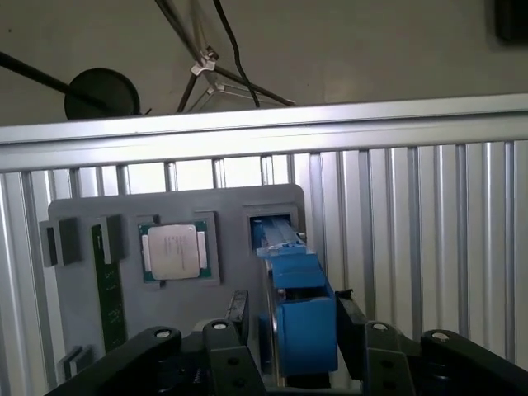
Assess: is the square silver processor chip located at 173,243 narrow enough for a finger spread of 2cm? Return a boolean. false
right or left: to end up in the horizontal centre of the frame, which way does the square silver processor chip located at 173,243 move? right
